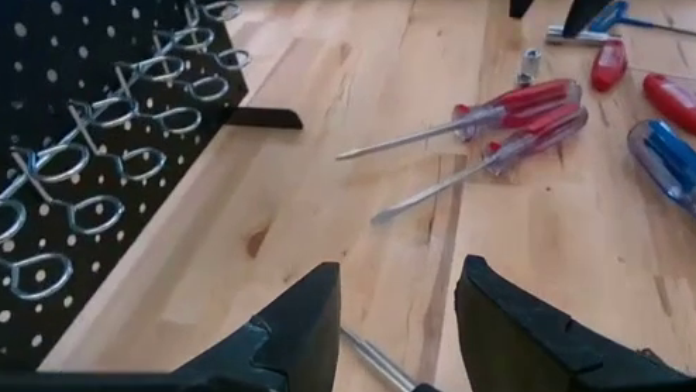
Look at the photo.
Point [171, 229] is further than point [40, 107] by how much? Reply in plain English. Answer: That's about 0.104 m.
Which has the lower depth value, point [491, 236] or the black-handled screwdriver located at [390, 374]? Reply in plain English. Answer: The black-handled screwdriver located at [390, 374] is closer.
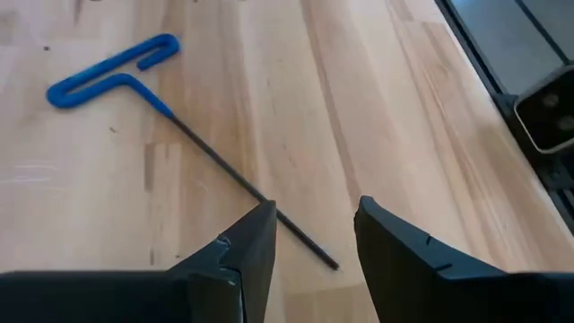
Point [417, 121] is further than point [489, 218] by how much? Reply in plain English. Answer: That's about 0.026 m.
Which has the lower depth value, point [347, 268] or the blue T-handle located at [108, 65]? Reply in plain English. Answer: Point [347, 268] is closer.
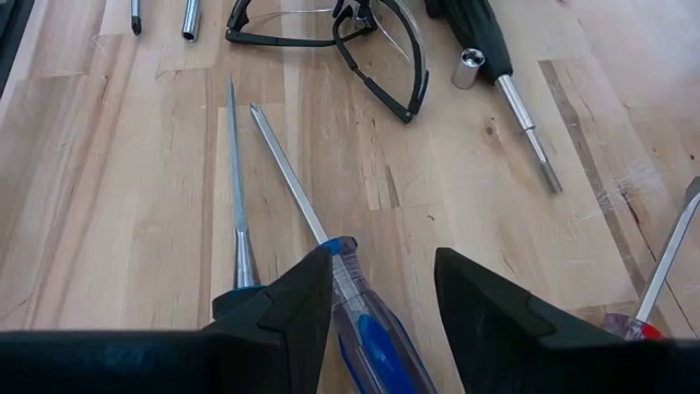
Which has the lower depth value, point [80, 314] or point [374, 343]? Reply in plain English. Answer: Point [374, 343] is closer.
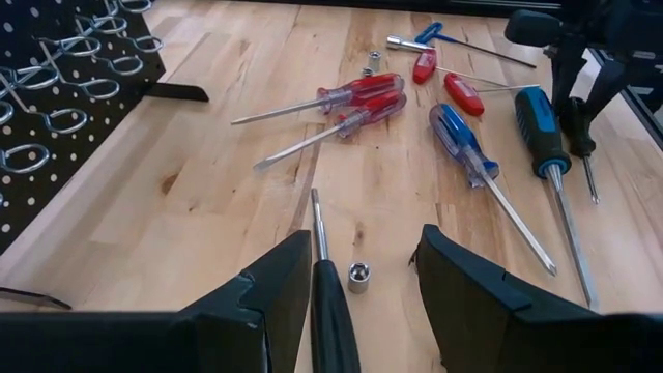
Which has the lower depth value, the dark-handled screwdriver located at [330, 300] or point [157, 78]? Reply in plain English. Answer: The dark-handled screwdriver located at [330, 300] is closer.
